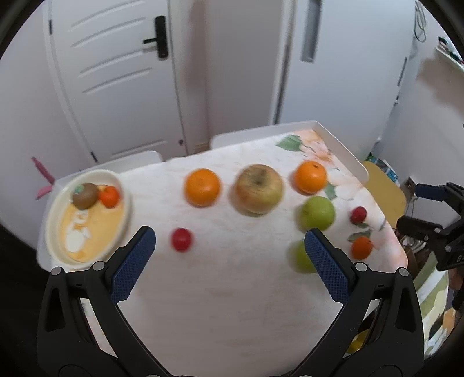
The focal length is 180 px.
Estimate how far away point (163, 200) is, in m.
0.283
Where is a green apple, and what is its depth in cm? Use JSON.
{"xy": [318, 211], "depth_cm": 22.1}
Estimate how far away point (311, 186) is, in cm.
27.4
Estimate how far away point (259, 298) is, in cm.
18.6
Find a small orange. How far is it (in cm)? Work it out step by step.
Location: (202, 189)
Endpoints: (202, 168), (202, 206)
Apparent span = 206 − 168 = 38 px
Physical span ≈ 5.7 cm
Depth = focal length × physical span ÷ apparent span = 180 × 5.7 ÷ 38 = 27.0 cm
